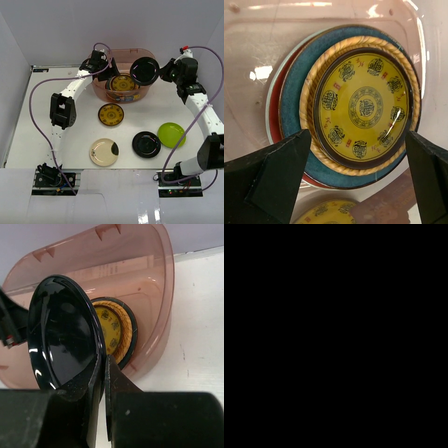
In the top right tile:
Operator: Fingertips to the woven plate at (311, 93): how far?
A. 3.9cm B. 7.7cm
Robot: B
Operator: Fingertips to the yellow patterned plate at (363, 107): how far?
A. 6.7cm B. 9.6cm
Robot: B
